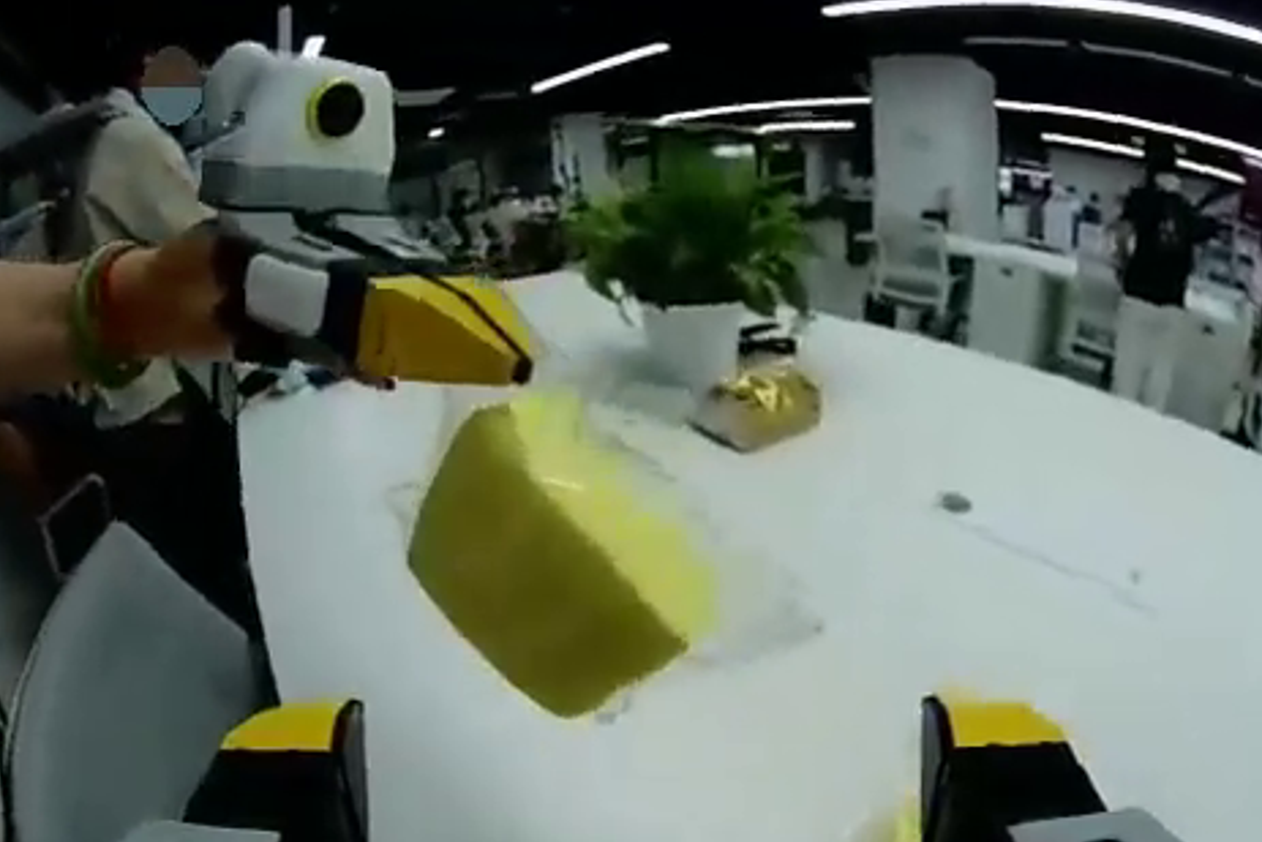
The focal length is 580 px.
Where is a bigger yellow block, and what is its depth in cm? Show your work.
Position in the image: (568, 579)
Endpoints: (453, 442), (651, 671)
Apparent size = sqrt((651 - 453)**2 + (671 - 442)**2) = 303 px
Actual size ~ 8.2 cm
Depth = focal length * actual size / apparent size = 580 * 8.2 / 303 = 15.7 cm
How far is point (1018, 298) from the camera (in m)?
2.475
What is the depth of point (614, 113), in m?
5.158
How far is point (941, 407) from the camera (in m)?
0.748
